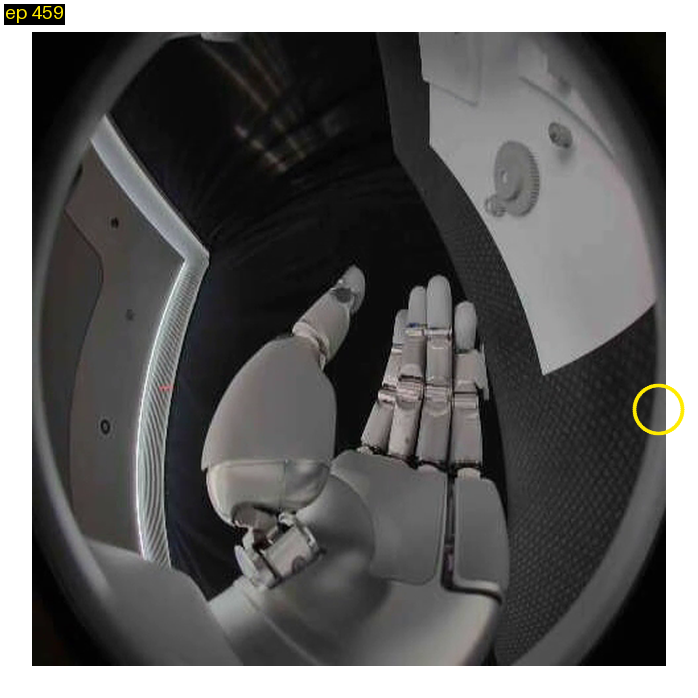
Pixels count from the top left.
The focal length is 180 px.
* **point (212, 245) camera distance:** 128.5 cm.
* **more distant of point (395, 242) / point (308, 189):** Point (308, 189).
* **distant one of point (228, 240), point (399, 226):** Point (228, 240).
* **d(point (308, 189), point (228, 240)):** 83.0 cm.
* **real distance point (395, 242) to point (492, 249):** 69.1 cm.
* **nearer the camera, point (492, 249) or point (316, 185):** Point (492, 249).
